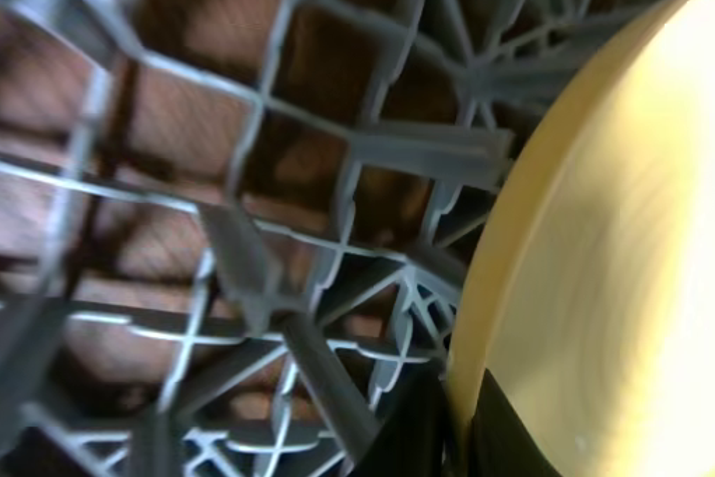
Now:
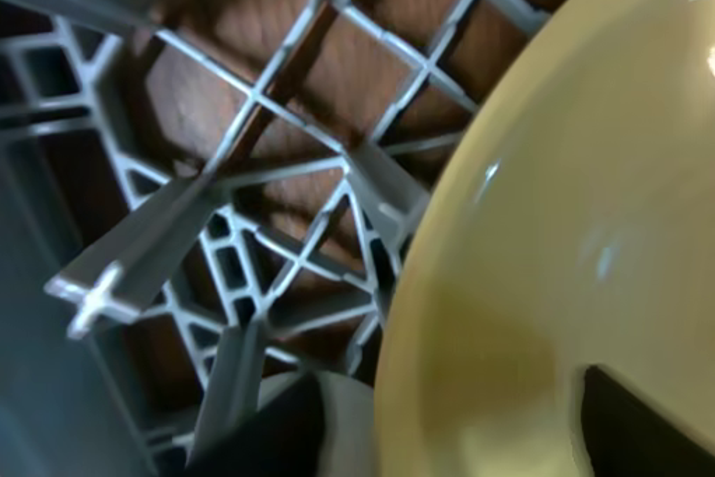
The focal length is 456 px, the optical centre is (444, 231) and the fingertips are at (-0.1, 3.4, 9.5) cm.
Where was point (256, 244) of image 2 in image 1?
[232, 451]
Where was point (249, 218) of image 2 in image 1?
[216, 429]
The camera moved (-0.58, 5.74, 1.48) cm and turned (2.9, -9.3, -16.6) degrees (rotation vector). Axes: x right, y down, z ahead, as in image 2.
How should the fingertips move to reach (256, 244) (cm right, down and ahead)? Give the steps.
Same point in image 1: (232, 451)
Lens distortion: small
Corrected for the turn = (232, 451) rotated by (-2.9, 9.3, 16.6) degrees = (259, 407)
Shift in y = 407 - 244 = 163 px
Pixels from centre = 407 - 231 = 176 px
Depth = (focal length * move down - pixels from centre * move ahead) / shift = (456 * 5.74 - 176 * 1.48) / 163 = (2617.44 - 260.48) / 163 = 2356.96 / 163 = 14.5 cm
Right of the camera = (x - centre x) * depth / focal length = (256 - 444) * 14.5 / 456 = -6.0 cm
Down from the camera = (y - centre y) * depth / focal length = (244 - 231) * 14.5 / 456 = 0.4 cm
From the fingertips = (right, down, depth) - fingertips = (-6.0, 0.4, 14.5) - (-0.1, 3.4, 9.5) = (-5.9, -3.0, 5.0) cm
Would the fingertips close on that exact spot? no
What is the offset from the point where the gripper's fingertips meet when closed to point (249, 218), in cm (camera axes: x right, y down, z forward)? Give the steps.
Same point in image 1: (216, 429)
Lens distortion: small
Corrected for the turn = (216, 429) rotated by (-2.9, 9.3, 16.6) degrees = (252, 381)
Shift in y = 381 - 218 = 163 px
Pixels from centre = 381 - 231 = 150 px
Depth = (focal length * move down - pixels from centre * move ahead) / shift = (456 * 5.74 - 150 * 1.48) / 163 = (2617.44 - 222) / 163 = 2395.44 / 163 = 14.7 cm
Right of the camera = (x - centre x) * depth / focal length = (249 - 444) * 14.7 / 456 = -6.3 cm
Down from the camera = (y - centre y) * depth / focal length = (218 - 231) * 14.7 / 456 = -0.4 cm
From the fingertips = (right, down, depth) - fingertips = (-6.3, -0.4, 14.7) - (-0.1, 3.4, 9.5) = (-6.2, -3.8, 5.2) cm
Would the fingertips close on that exact spot? no
